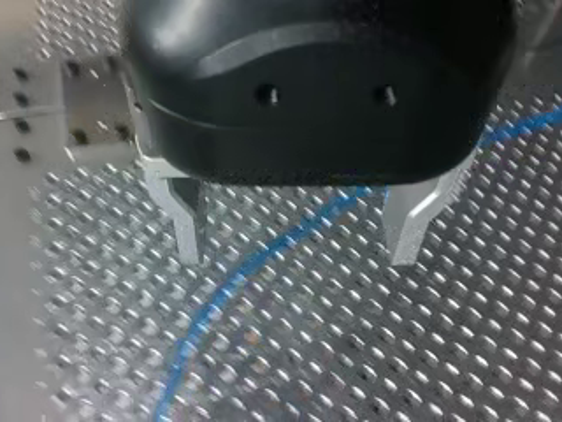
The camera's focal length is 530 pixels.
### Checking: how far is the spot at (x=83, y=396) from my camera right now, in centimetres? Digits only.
29.2

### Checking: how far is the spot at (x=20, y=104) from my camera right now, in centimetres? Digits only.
41.4

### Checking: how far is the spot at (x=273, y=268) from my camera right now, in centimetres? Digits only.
35.2

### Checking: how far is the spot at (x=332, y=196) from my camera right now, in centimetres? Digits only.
39.2

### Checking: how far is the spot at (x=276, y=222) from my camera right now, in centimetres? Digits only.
37.4

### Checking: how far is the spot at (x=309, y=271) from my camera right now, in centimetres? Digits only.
35.3

